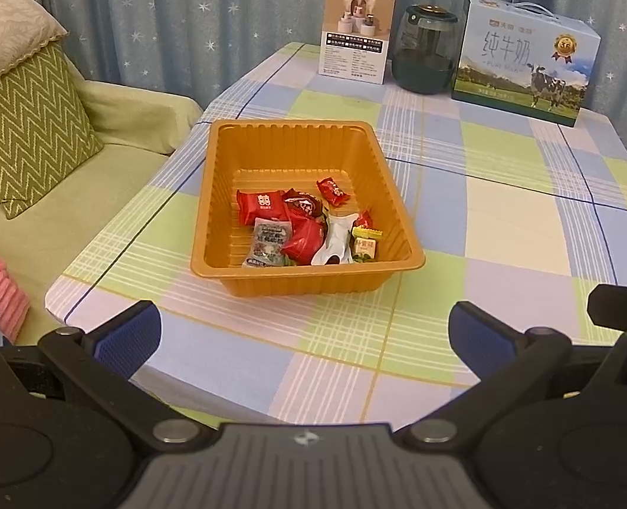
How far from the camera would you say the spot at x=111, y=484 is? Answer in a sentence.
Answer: As far as I can tell, the spot at x=111, y=484 is 4.9 cm from the camera.
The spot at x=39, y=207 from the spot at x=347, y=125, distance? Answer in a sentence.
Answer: The spot at x=39, y=207 and the spot at x=347, y=125 are 86.5 cm apart.
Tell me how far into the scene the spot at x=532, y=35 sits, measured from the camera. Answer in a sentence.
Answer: The estimated depth of the spot at x=532, y=35 from the camera is 67.6 cm.
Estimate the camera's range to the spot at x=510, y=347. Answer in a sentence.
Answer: The camera sees the spot at x=510, y=347 at a depth of 9.9 cm.
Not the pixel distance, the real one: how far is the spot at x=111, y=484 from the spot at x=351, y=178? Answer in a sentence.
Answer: The spot at x=111, y=484 and the spot at x=351, y=178 sit about 56.2 cm from each other.
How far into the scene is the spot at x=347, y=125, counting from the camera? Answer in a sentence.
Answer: From the lens, the spot at x=347, y=125 is about 57.2 cm away.
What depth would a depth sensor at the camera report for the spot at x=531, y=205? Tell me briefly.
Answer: The spot at x=531, y=205 sits 58.1 cm from the camera.
